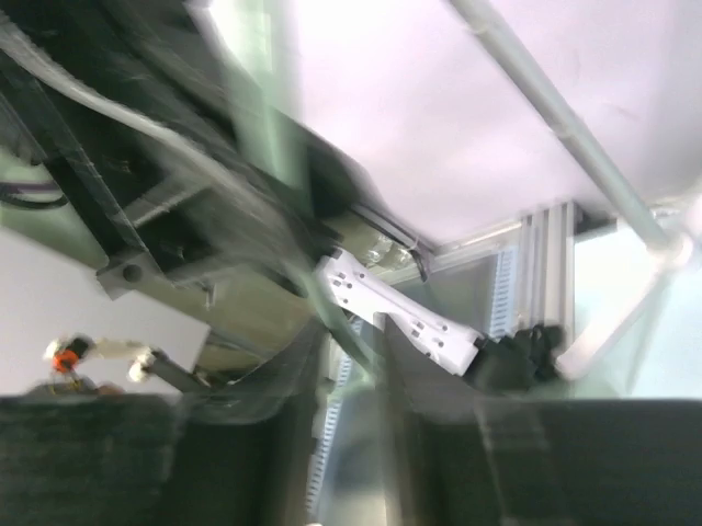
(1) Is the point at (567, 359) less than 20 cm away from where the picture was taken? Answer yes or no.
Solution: No
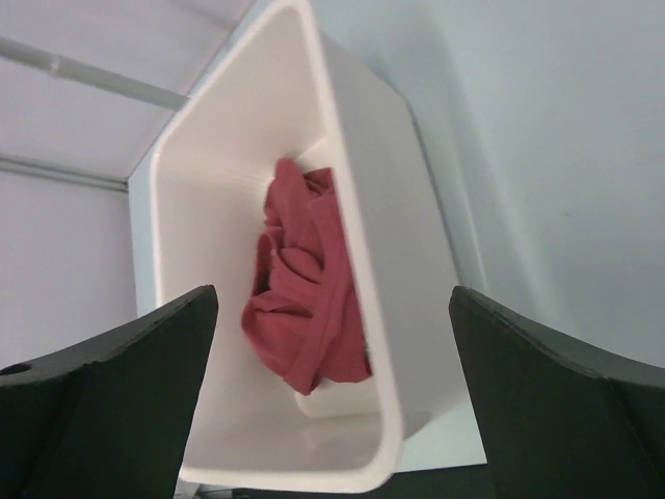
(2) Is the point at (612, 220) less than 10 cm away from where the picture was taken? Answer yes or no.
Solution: No
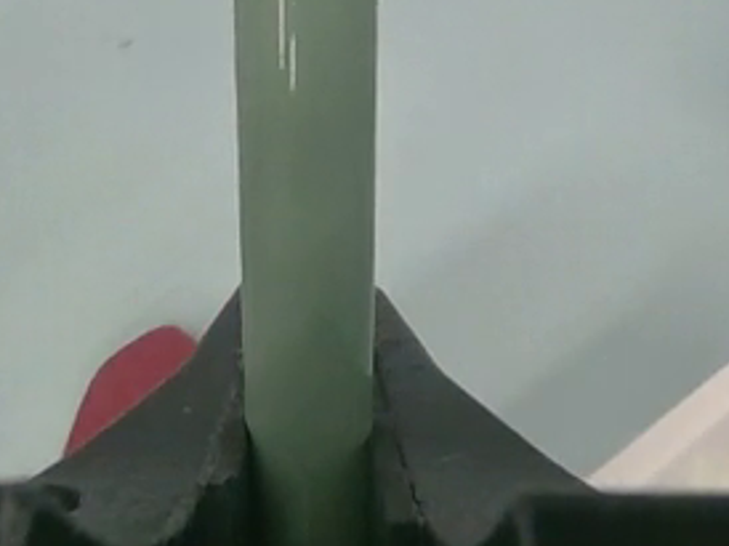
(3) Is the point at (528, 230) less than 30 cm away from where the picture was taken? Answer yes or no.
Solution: No
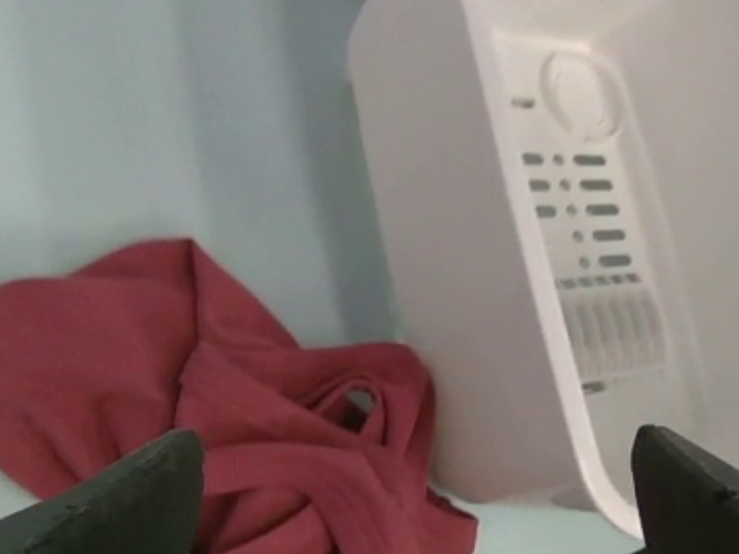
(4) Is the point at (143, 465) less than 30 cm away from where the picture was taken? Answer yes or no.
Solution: Yes
